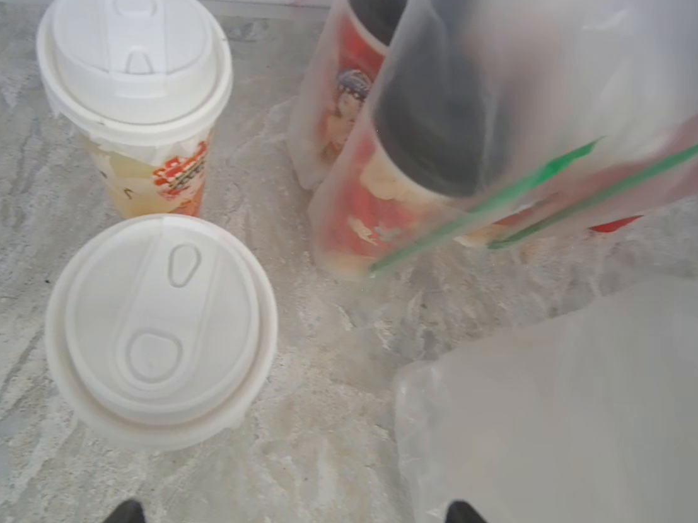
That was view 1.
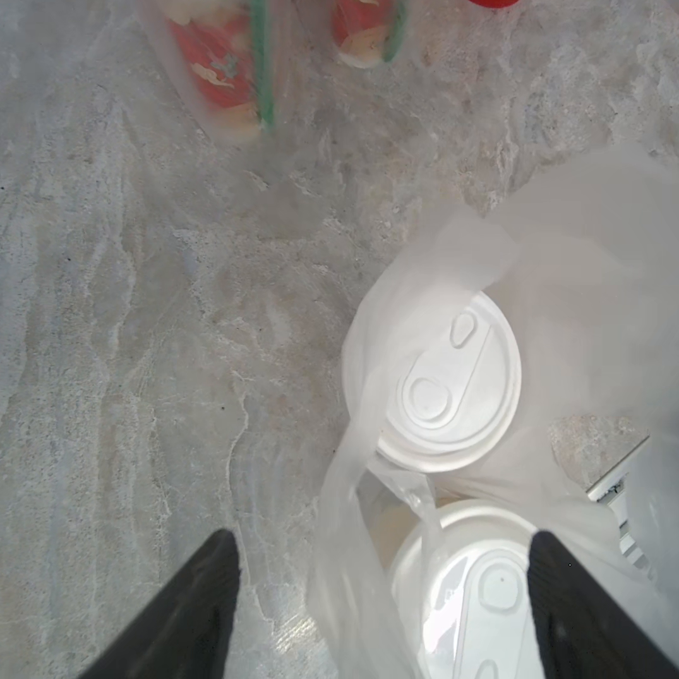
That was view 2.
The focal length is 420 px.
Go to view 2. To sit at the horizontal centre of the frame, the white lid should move left.
